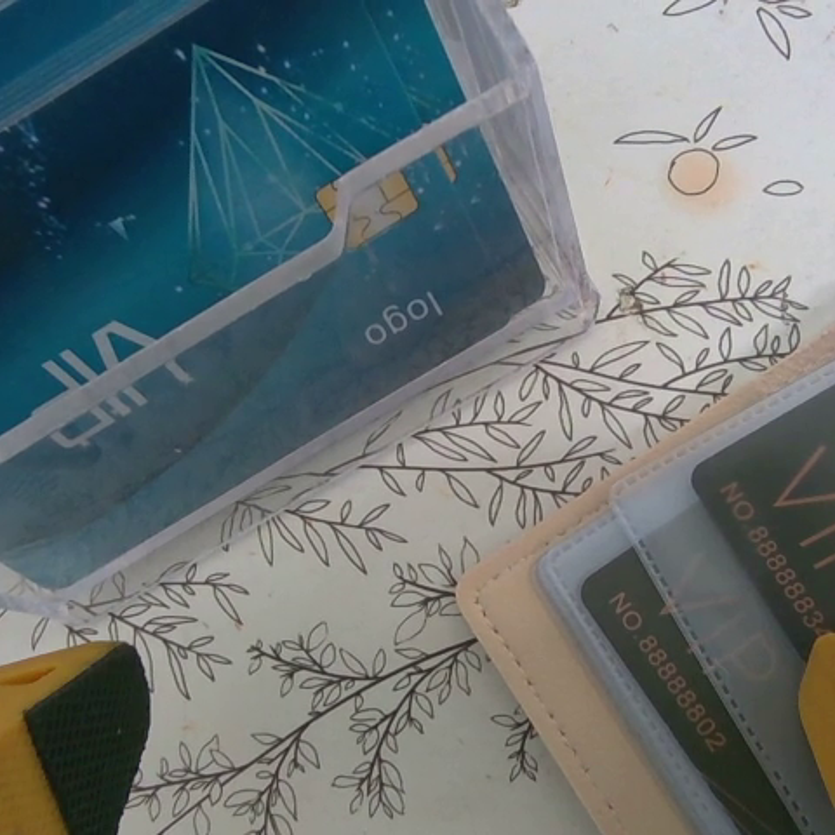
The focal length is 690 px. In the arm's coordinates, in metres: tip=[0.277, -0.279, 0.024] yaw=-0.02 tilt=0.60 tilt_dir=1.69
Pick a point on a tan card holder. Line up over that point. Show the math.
Tan card holder: at (557, 668)
Where the gripper would land: (482, 651)
Error right in the image ≈ 0.012 m
Error up in the image ≈ -0.003 m
Image right, in the arm's axes = (cos(yaw), sin(yaw)) = (cos(-0.02), sin(-0.02)) = (1.000, -0.020)
Image up, in the arm's axes = (-sin(yaw), cos(yaw)) = (0.020, 1.000)
Move = error right * image right + error up * image up = 0.012 * (1.000, -0.020) + (-0.003) * (0.020, 1.000) = (0.012, -0.003) m
Target = tip + move = (0.277, -0.279) + (0.012, -0.003) = (0.289, -0.282) m
Distance to move = sqrt(0.012^2 + (-0.003)^2) = 0.012 m
Already lined up (within 0.02 m)? 0.012 < 0.02, so yes
